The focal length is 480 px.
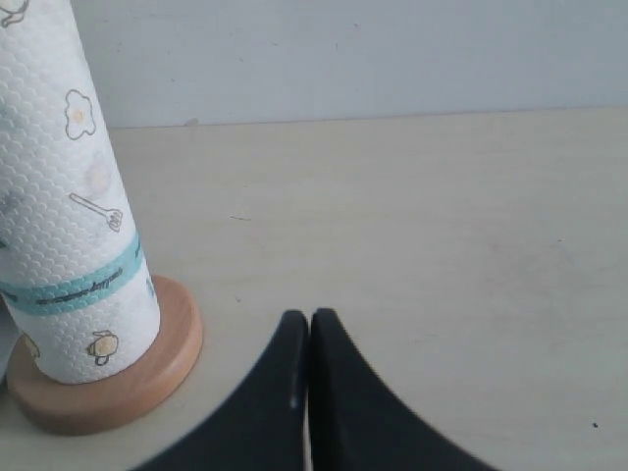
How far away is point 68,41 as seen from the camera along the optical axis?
0.216m

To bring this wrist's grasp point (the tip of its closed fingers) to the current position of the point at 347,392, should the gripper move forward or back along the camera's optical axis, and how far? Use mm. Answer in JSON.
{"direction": "back", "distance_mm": 40}

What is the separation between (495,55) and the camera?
0.608 meters

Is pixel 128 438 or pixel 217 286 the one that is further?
pixel 217 286

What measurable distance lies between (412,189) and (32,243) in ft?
1.184

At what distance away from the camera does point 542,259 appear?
1.310 feet

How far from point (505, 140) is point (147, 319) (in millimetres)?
458

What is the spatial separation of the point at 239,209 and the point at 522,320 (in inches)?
11.08

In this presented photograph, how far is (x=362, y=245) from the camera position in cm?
43.2

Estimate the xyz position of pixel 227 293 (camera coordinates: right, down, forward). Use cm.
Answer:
(-6.9, 6.4, 39.3)

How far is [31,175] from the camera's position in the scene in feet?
0.726

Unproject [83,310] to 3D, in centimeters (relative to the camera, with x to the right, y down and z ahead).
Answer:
(-12.6, 5.3, 26.9)

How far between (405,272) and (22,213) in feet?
0.906

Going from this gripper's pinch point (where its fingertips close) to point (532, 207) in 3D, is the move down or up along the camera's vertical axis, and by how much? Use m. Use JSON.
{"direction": "up", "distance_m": 0.039}

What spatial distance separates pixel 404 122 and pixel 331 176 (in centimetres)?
17.0

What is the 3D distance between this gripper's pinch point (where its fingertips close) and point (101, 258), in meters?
0.181

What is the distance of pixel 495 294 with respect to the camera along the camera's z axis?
1.212ft

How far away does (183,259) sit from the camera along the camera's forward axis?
17.08 inches

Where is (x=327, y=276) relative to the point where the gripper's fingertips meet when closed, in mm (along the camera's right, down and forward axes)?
(13, 19, 281)

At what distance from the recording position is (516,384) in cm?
30.4

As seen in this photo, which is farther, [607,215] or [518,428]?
[607,215]

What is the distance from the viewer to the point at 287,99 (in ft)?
2.158

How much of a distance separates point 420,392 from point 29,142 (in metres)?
0.255

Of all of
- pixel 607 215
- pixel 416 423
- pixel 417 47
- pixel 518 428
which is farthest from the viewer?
pixel 417 47

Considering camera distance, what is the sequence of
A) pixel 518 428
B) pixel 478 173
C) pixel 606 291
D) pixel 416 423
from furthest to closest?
pixel 478 173, pixel 606 291, pixel 518 428, pixel 416 423

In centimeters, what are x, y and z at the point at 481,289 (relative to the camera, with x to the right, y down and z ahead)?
(13.0, 5.8, 37.4)
